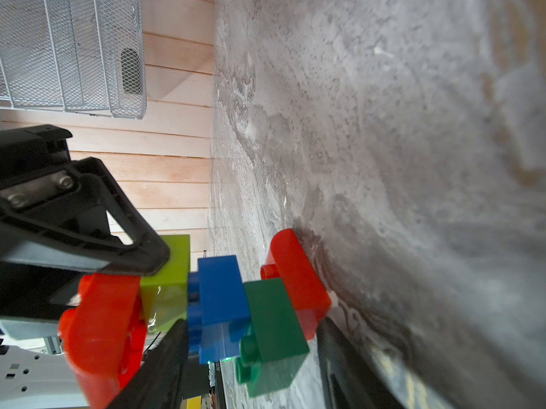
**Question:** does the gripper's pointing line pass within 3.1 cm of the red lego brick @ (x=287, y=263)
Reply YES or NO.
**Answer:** YES

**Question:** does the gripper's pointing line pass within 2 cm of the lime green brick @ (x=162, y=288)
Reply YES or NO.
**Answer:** NO

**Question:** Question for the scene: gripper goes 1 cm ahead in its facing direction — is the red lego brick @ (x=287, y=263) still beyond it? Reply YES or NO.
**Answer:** YES

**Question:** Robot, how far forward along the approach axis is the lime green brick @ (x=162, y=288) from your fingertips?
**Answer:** 0.007 m

